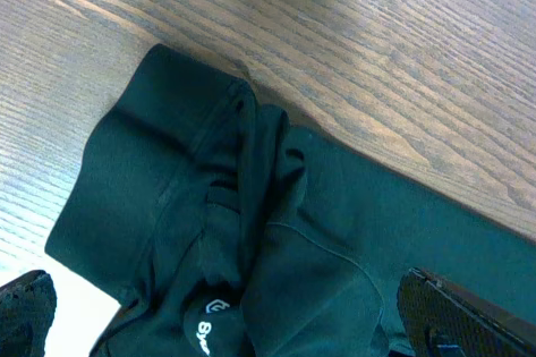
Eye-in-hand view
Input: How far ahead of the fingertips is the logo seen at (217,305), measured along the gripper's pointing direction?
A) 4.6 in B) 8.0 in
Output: A
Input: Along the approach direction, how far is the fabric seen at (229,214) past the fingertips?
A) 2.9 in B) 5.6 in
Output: B
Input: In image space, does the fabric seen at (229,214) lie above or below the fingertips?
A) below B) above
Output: B
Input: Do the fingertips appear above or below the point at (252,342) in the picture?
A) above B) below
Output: A
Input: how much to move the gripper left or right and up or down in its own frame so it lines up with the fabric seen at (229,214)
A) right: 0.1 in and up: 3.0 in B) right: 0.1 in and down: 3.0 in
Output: B
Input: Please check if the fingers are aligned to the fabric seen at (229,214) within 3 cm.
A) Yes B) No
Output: B
